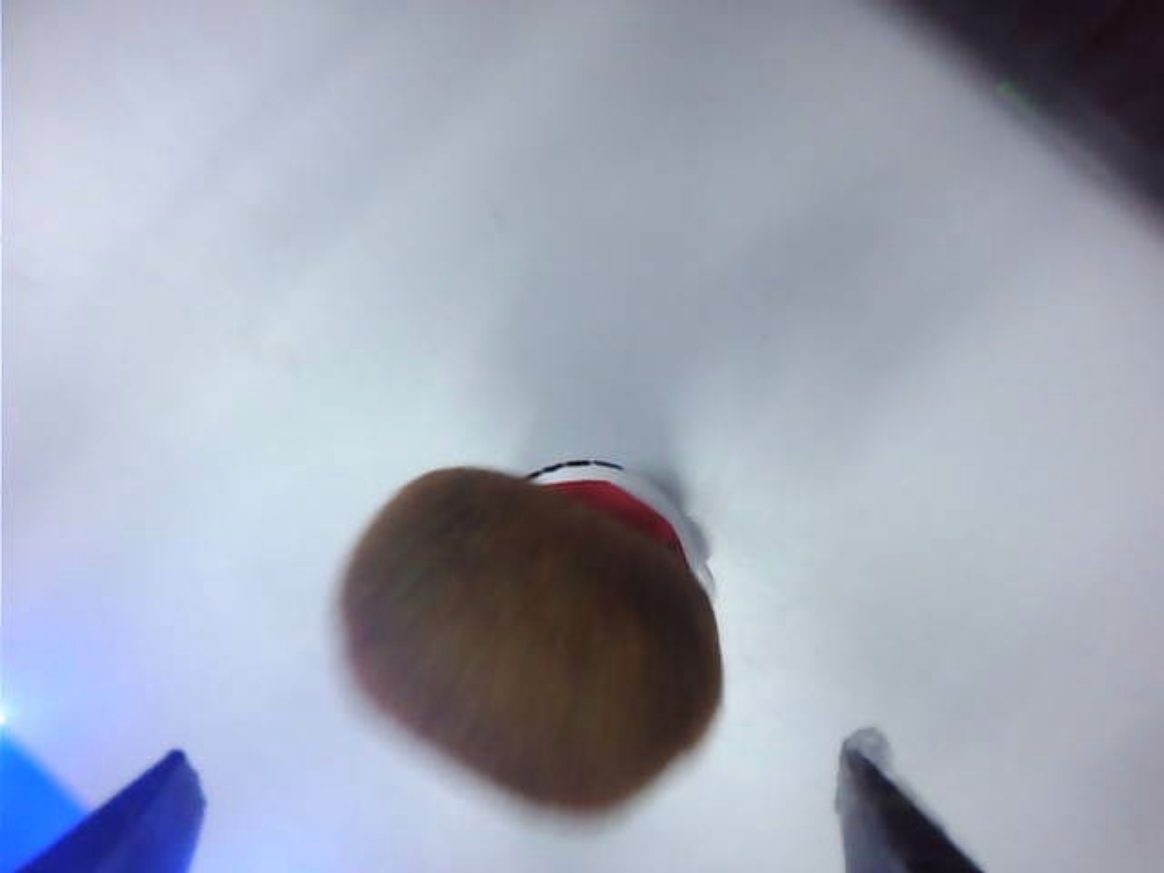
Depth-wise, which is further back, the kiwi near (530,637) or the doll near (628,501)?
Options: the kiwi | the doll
the doll
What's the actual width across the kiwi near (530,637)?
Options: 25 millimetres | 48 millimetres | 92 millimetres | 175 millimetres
48 millimetres
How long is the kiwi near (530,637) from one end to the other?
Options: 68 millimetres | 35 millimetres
68 millimetres
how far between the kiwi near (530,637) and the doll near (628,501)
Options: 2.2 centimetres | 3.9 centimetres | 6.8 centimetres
6.8 centimetres
